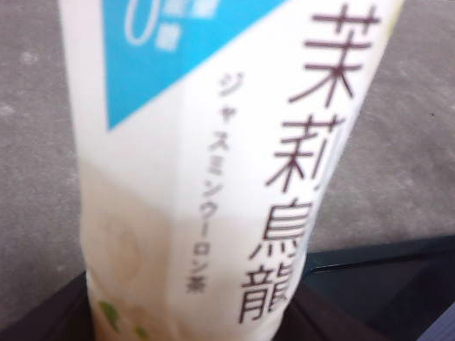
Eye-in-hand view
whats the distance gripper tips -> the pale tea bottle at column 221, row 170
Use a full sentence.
Measured from the fingertips, the pale tea bottle at column 221, row 170 is 6.5 cm away.
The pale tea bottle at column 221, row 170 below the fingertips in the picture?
No.
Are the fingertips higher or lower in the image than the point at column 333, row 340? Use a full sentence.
The fingertips are higher in the image.
